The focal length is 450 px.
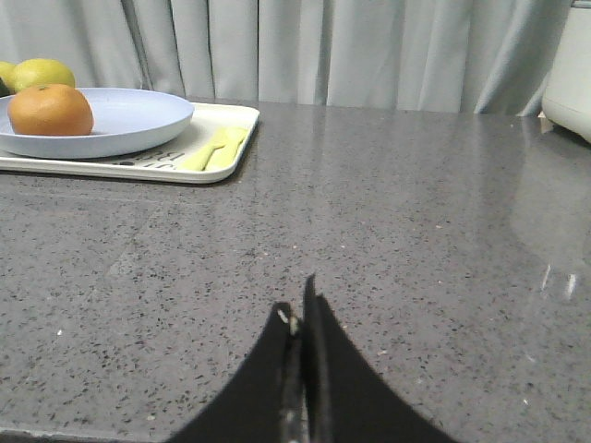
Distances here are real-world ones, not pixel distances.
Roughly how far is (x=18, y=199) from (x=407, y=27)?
56.8cm

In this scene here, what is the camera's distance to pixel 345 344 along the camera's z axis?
0.293ft

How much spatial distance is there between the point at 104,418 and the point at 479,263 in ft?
0.81

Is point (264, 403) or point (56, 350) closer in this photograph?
point (264, 403)

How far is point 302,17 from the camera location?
0.69m

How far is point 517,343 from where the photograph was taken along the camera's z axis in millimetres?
243

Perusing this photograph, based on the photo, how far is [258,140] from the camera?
55.0 centimetres

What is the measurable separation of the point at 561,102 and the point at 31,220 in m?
0.63

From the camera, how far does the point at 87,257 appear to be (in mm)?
296

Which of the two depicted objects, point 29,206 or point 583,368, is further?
point 29,206

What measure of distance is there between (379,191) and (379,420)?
1.208 ft

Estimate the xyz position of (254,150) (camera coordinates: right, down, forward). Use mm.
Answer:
(-43, -68, 512)

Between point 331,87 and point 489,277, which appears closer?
point 489,277

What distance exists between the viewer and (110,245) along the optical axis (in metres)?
0.31

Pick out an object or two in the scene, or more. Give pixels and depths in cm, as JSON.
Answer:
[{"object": "white appliance", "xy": [572, 65], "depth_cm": 59.4}]

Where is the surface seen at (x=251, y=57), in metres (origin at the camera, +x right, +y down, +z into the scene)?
(-0.065, -0.242, 0.722)

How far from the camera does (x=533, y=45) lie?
0.68m

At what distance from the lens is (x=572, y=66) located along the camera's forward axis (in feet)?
1.95
